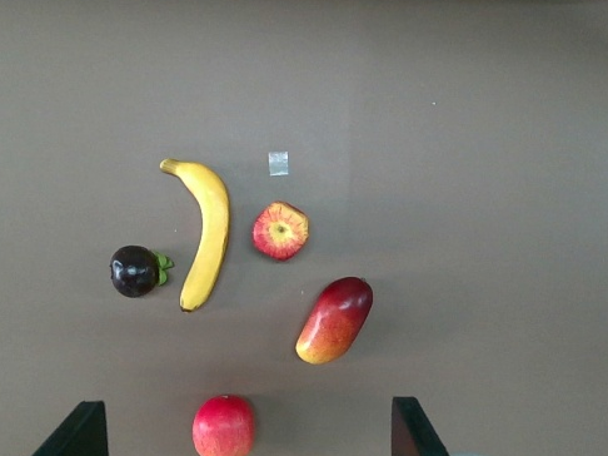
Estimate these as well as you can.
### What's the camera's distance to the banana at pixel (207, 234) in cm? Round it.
59

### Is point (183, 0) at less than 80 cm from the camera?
yes

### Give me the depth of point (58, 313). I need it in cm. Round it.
61

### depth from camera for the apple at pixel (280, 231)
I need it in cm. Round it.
56

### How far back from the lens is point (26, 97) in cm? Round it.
59

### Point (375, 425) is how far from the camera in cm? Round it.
64

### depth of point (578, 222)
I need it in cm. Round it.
66

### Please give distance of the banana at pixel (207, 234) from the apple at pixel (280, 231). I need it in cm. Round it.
10

